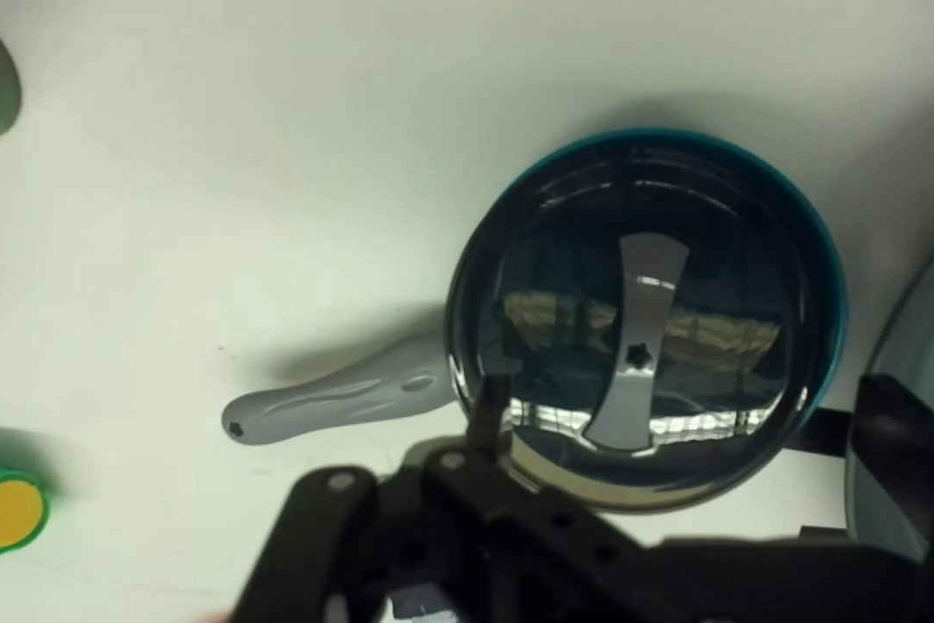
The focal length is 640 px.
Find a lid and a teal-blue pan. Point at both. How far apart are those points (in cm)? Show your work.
Lid: pixel (645, 330), depth ≈ 17.9 cm
Teal-blue pan: pixel (838, 287), depth ≈ 17.8 cm
Offset in the image plane ≈ 5.5 cm
Depth offset = 17.9 - 17.8 = 0.1 cm
Distance = √(offset in the image plane² + depth offset²) = √(5.5² + 0.1²) = 5.5 cm
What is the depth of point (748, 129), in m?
0.193
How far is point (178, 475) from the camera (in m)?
0.269
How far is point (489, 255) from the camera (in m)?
0.189
